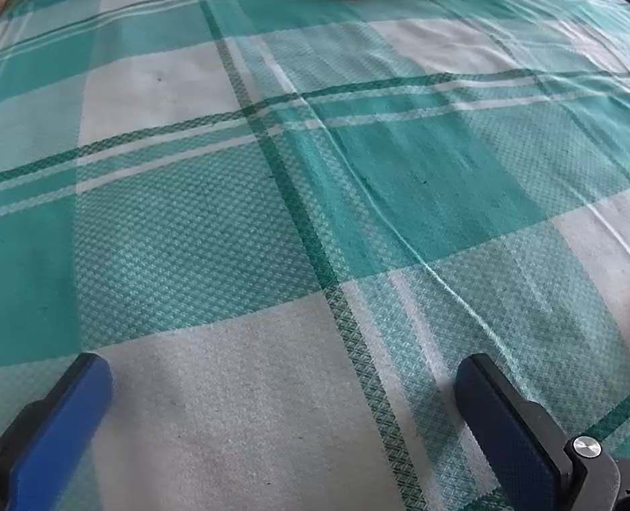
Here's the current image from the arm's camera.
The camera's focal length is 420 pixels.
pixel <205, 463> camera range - 10 cm
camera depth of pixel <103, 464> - 9 cm
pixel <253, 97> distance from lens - 18 cm
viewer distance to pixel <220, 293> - 12 cm
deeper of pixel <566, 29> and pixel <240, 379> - pixel <566, 29>
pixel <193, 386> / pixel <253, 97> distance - 13 cm
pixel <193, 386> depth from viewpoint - 11 cm
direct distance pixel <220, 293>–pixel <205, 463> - 5 cm
